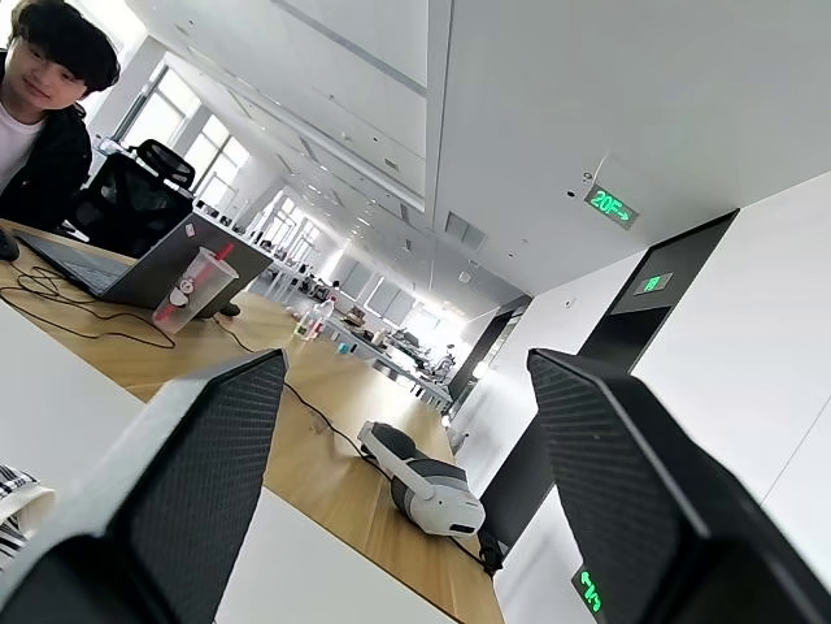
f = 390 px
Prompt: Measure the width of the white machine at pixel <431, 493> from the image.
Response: 9.6 cm or so.

